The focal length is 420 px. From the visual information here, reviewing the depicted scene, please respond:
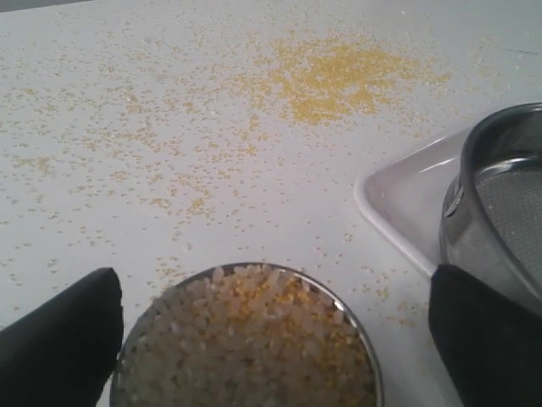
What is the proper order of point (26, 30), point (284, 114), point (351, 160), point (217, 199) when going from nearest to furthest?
point (217, 199)
point (351, 160)
point (284, 114)
point (26, 30)

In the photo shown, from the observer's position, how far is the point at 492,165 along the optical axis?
267 mm

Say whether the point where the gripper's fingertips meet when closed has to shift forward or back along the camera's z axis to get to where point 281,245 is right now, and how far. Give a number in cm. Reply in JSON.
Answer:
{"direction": "forward", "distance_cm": 11.2}

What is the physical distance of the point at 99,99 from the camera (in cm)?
32.2

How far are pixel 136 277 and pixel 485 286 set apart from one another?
0.537ft

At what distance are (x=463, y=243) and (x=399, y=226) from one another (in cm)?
5.5

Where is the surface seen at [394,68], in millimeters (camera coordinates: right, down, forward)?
(113, -106, 382)

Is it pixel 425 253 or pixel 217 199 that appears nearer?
pixel 425 253

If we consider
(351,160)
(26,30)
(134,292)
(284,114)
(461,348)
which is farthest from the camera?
(26,30)

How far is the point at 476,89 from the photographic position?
365mm

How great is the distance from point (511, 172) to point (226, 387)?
24.7cm

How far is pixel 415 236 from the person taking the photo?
0.240 metres

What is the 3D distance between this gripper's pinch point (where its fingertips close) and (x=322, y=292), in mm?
13

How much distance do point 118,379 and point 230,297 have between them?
0.034 meters

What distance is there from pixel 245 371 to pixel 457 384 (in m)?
0.053

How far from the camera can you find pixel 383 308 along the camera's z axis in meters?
0.208

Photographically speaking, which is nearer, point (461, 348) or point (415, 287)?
point (461, 348)

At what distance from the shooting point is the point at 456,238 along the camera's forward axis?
0.198m

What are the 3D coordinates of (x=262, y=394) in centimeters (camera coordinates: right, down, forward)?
(-0.2, 5.0, 10.0)

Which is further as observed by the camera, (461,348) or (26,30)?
(26,30)

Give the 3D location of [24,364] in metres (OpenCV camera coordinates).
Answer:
(-0.044, 0.032, 0.075)

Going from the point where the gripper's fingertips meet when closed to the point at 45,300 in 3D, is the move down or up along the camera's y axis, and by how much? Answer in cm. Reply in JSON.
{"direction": "down", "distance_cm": 2.3}

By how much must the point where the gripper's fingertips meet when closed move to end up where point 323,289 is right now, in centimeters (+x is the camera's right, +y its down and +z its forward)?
(1.4, -0.2, 0.1)

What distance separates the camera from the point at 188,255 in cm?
22.3

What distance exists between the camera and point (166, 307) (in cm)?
11.7

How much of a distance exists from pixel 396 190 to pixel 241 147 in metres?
0.108

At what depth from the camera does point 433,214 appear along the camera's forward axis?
25.4 cm
